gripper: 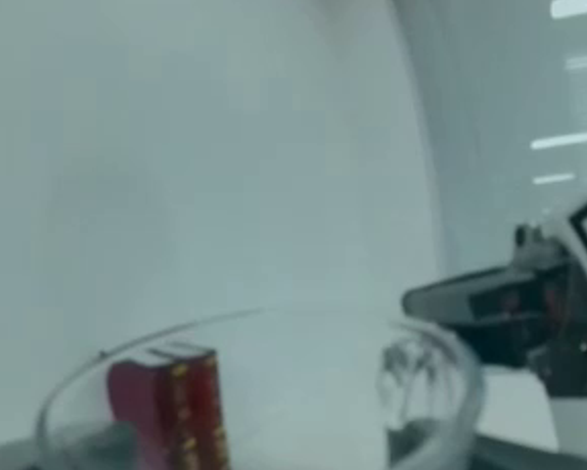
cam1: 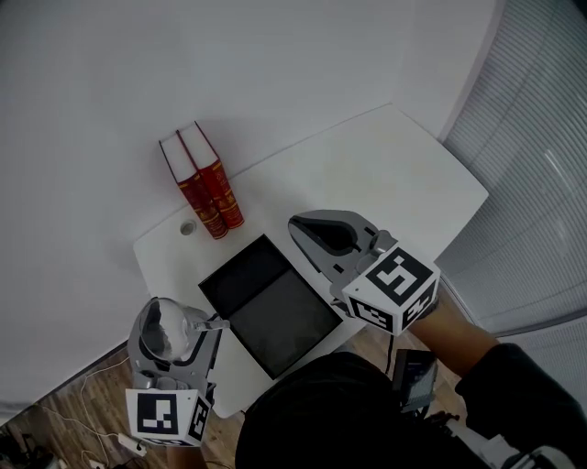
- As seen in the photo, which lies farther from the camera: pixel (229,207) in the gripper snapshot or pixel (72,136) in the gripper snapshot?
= pixel (229,207) in the gripper snapshot
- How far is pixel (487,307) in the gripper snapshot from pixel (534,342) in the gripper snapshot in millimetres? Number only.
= 71
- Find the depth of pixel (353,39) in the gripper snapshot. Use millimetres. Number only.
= 1299
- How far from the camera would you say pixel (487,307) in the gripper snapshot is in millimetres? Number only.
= 209
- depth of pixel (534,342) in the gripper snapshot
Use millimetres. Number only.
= 220
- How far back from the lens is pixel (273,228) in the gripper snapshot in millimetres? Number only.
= 762
